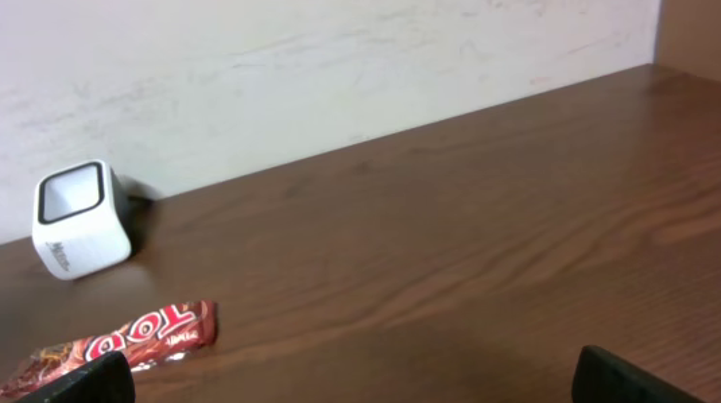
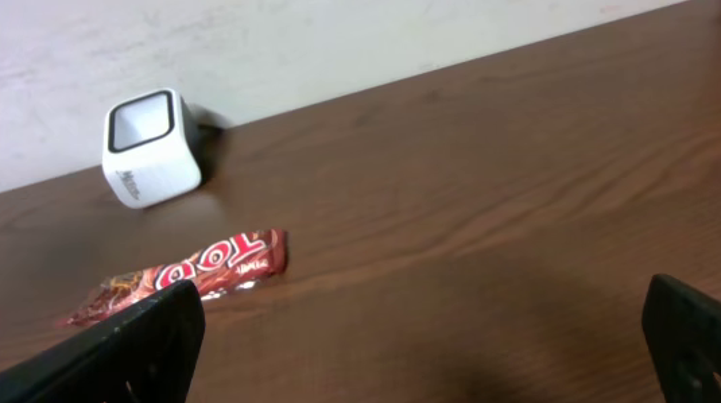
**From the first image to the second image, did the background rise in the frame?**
yes

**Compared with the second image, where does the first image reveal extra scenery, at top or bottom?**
top

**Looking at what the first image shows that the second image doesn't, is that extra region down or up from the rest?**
up

